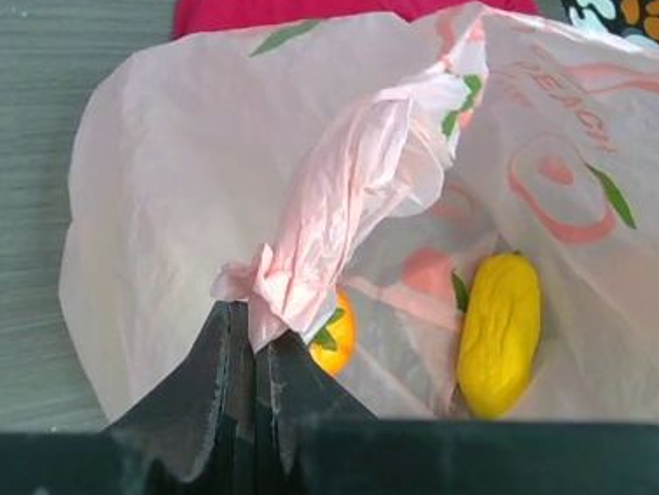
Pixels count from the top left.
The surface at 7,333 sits 14.6 inches from the camera.
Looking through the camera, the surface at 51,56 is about 16.4 inches away.
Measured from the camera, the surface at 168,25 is 18.1 inches away.
